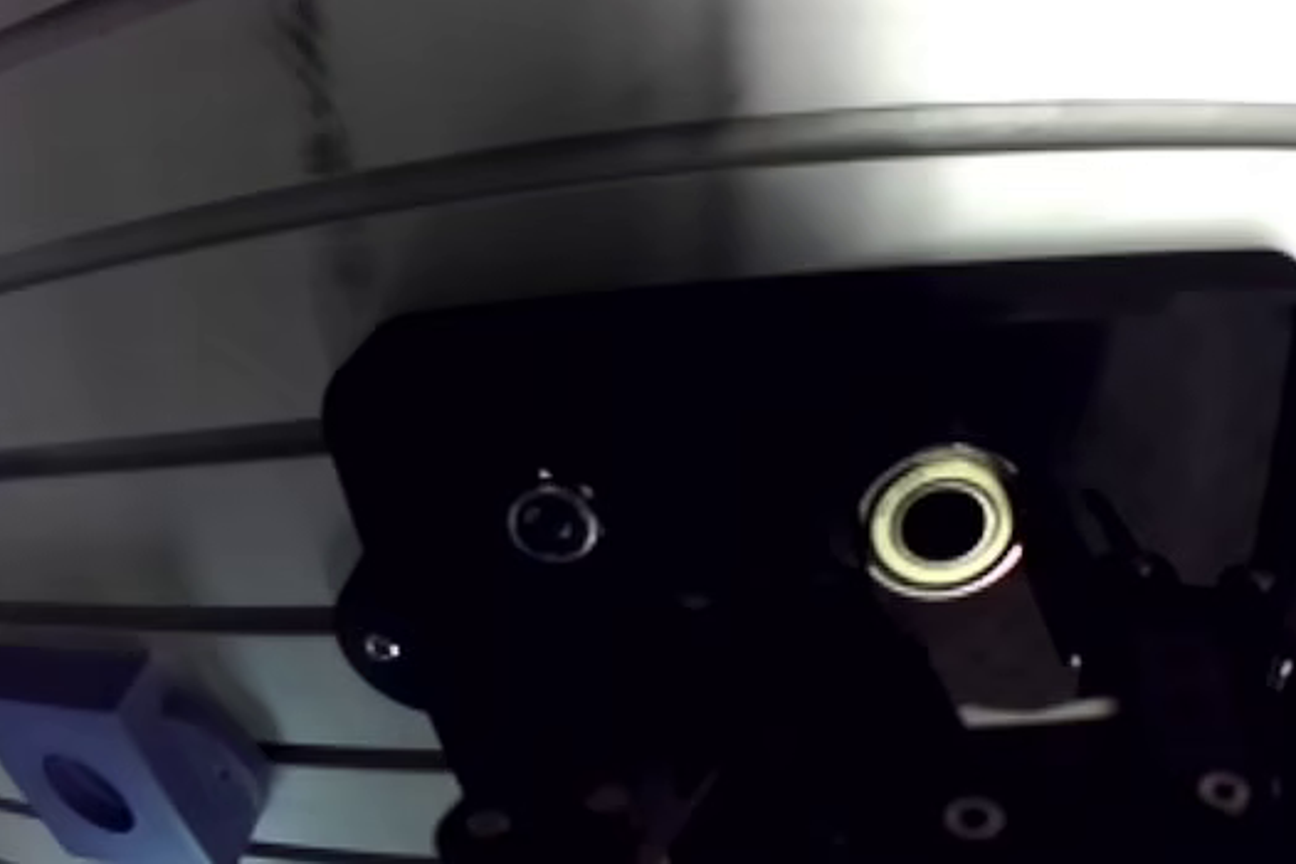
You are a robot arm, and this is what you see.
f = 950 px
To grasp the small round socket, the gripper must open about 0.017 m.
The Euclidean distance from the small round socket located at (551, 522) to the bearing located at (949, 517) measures 0.077 m.
